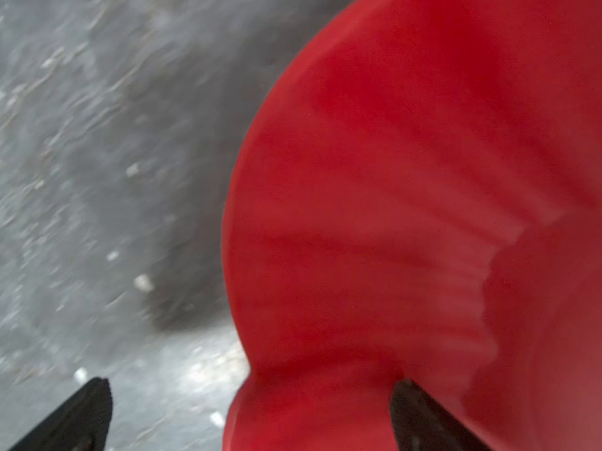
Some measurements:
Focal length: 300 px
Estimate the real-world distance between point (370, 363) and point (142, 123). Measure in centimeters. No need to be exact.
10 cm
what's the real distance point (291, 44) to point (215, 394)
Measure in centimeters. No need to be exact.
11 cm
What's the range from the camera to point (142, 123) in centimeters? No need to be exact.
9 cm
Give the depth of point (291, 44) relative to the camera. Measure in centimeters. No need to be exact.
9 cm
